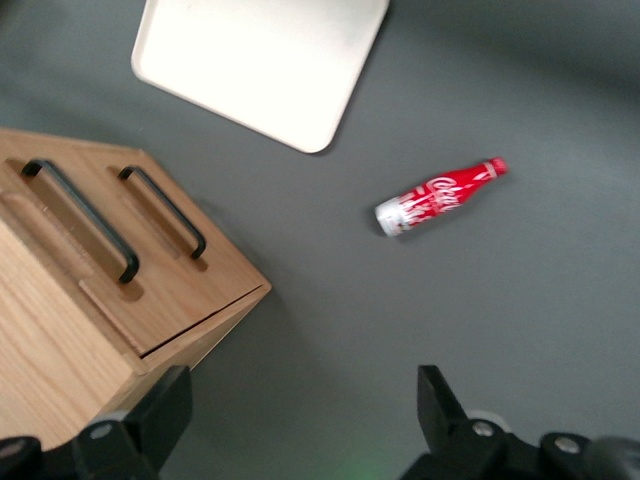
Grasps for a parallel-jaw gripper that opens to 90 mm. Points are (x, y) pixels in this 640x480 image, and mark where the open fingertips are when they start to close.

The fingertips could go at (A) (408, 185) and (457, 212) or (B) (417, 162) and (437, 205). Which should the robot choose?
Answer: A

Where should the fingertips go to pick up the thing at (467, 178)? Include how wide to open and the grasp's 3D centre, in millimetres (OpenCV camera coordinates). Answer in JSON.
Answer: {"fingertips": [[429, 172], [450, 216]], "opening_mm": 72, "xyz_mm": [172, -69, 576]}

